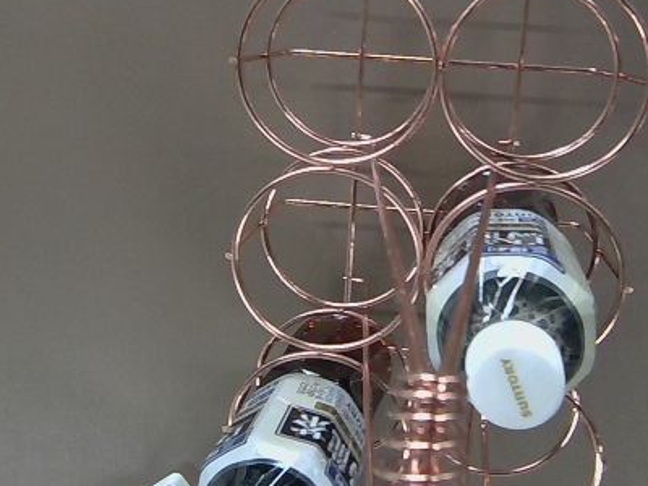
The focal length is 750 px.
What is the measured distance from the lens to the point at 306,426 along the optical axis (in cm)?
34.8

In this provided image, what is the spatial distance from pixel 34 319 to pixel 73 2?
216 mm

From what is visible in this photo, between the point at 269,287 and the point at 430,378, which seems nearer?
the point at 430,378

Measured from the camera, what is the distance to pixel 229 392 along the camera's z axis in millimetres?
523

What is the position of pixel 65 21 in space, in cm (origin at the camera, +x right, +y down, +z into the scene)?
(-16.4, -14.1, 47.8)

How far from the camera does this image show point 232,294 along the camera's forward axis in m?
0.506

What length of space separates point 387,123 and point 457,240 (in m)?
0.142

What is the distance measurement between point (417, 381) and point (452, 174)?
218 millimetres

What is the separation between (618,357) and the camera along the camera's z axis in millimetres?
479

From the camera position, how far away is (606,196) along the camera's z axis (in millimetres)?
456

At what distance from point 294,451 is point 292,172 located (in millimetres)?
193

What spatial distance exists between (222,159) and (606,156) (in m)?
0.236

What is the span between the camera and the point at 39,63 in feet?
1.596

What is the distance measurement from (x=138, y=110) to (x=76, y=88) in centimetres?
4.3

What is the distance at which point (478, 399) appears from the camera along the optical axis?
0.893 ft

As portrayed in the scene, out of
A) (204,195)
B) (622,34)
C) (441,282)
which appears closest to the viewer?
(441,282)

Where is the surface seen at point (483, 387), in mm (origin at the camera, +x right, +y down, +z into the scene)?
(57, 51, 269)

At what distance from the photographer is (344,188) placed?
47.9 cm

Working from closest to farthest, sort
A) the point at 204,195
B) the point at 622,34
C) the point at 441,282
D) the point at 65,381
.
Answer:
the point at 441,282 < the point at 622,34 < the point at 204,195 < the point at 65,381

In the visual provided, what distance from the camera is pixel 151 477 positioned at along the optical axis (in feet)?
1.792

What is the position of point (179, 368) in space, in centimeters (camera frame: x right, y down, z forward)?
(-9.8, 8.5, 52.4)

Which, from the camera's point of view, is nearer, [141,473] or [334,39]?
[334,39]

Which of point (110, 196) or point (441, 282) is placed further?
point (110, 196)
